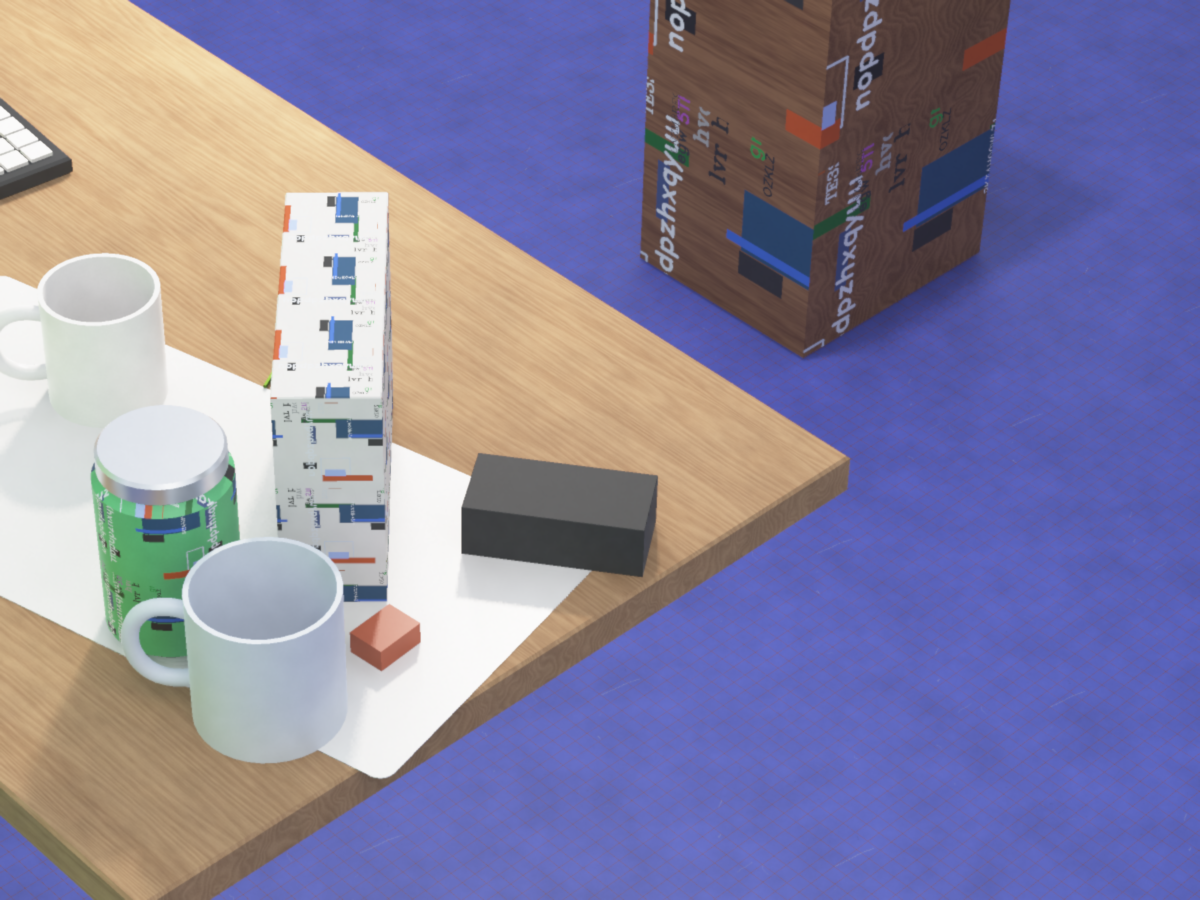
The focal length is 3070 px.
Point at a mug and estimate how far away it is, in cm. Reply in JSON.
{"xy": [257, 678], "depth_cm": 164.2}
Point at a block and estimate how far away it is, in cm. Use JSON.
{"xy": [559, 514], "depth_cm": 179.5}
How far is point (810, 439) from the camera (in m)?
1.914
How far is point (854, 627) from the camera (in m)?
3.103
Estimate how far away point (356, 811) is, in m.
2.889
